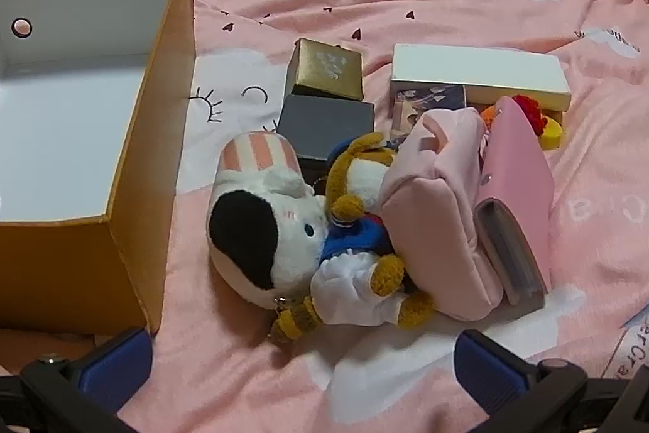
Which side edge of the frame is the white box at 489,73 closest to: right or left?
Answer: right
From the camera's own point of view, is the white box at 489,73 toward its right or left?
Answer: right
